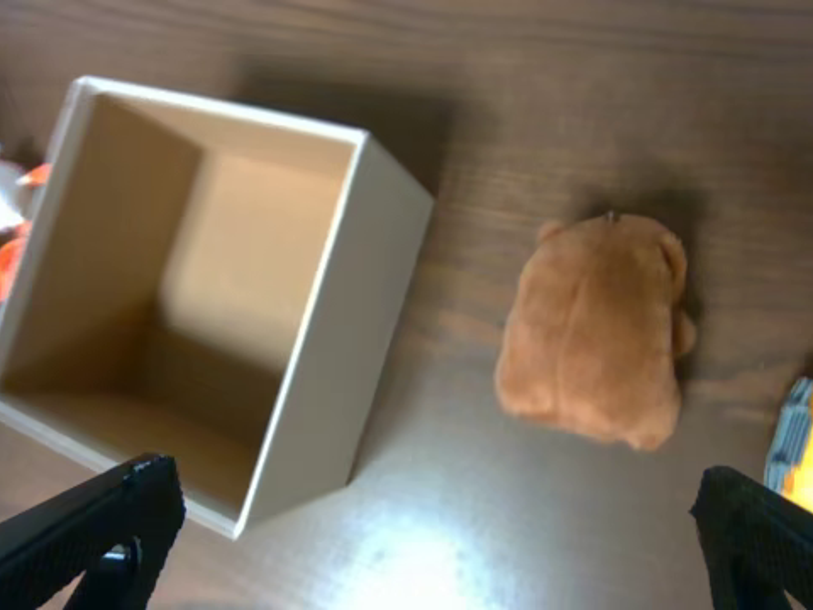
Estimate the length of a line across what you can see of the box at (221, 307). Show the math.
True size ≈ 20.2 cm
Opposite edges: (28, 243), (383, 362)
Size in the image = √((383 - 28)² + (362 - 243)²) = 374 px
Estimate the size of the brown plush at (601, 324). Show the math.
True size ≈ 9.7 cm
Opposite edges: (578, 432), (625, 215)
Size in the image = √((625 - 578)² + (432 - 215)²) = 222 px
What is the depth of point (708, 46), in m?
0.300
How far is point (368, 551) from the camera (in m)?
0.321
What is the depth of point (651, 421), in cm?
23.6
